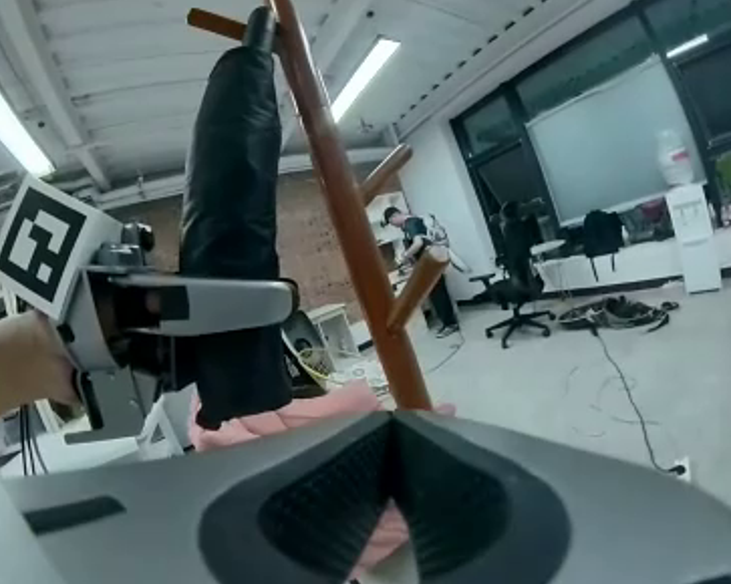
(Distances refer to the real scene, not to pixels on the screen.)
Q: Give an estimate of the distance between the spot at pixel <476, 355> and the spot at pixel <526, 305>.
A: 102 centimeters
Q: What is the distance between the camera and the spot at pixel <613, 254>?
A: 218 centimeters
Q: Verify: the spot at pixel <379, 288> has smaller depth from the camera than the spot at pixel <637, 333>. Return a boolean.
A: True
